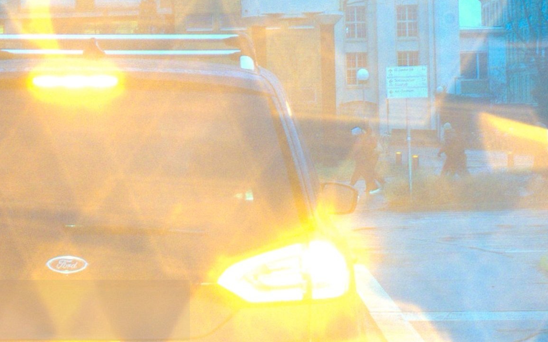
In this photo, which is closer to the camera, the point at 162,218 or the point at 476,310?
the point at 162,218

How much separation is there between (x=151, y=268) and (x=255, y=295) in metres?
0.32

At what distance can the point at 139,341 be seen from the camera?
4710 mm

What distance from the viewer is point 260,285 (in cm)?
482

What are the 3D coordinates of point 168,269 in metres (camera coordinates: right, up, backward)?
(-0.30, -0.28, -4.71)

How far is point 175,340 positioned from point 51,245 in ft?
1.49

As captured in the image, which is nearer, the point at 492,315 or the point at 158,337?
the point at 158,337

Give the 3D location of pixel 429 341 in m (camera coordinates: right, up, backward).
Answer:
(1.10, -1.20, -11.61)

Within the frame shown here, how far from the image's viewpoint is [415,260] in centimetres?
1262

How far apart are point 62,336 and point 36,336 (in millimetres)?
73

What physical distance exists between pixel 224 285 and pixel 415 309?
8028mm

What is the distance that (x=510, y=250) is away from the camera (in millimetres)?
12664

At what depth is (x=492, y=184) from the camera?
1262 cm

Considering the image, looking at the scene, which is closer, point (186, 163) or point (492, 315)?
point (186, 163)

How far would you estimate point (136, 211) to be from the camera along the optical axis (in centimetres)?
479

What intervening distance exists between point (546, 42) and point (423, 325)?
7.85 ft

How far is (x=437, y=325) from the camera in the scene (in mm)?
12478

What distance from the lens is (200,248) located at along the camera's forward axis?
15.6 ft

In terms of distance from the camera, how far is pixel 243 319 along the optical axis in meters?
4.71

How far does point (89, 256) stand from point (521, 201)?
8366 millimetres

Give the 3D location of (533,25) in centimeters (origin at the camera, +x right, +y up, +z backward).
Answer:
(201, 112, -1265)
